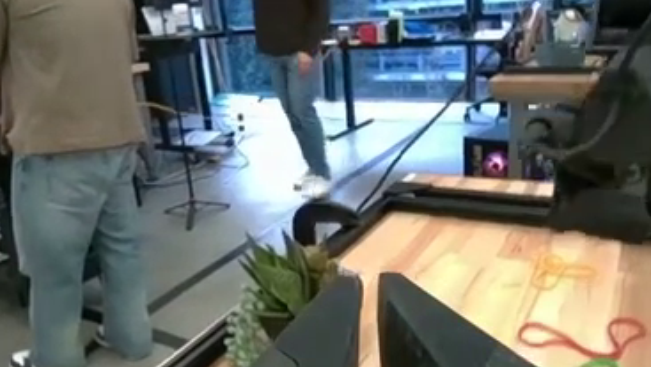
Q1. Is the surface at (408, 93) nearer to the point the photo was taken from than the surface at (554, 93)?
A1. No

Q2. Tell me how far it is between the surface at (7, 366) and the surface at (408, 183).
A2. Around 6.5 feet.

Q3. Work out how far the surface at (408, 183) is from the camera's viewpoint.
A3. The depth is 3.1 feet.

Q4. distance from camera to the surface at (511, 132)?
A4. Depth: 6.9 feet.

